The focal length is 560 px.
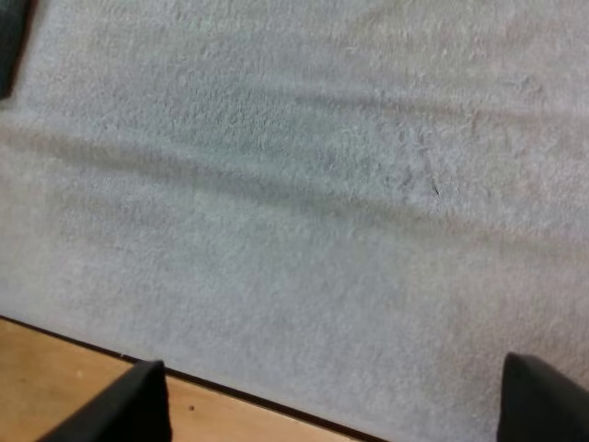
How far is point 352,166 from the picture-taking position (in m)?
0.376

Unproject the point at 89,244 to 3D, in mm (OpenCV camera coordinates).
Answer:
(-169, 12, 451)

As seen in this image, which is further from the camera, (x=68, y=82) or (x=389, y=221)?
(x=68, y=82)

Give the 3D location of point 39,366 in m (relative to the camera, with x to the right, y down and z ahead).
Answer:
(-0.210, 0.109, 0.452)

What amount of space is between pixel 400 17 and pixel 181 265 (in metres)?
0.232

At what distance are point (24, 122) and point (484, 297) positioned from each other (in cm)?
40.6

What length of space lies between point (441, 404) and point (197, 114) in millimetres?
267

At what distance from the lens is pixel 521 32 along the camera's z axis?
34.4cm

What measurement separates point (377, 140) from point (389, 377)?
0.501 feet

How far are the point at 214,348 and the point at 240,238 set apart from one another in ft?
0.262

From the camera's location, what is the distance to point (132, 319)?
0.429m

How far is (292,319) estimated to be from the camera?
1.247 ft

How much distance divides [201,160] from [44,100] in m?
0.170

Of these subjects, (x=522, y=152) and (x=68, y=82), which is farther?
(x=68, y=82)

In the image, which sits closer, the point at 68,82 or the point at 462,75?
the point at 462,75

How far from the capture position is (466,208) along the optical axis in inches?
13.57

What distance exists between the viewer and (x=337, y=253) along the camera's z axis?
1.224 feet

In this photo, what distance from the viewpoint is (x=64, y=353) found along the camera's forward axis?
44.4 centimetres

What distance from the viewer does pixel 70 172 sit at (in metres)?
0.467

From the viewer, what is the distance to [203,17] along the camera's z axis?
434 mm

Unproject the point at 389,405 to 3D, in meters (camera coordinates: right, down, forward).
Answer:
(0.055, 0.109, 0.349)
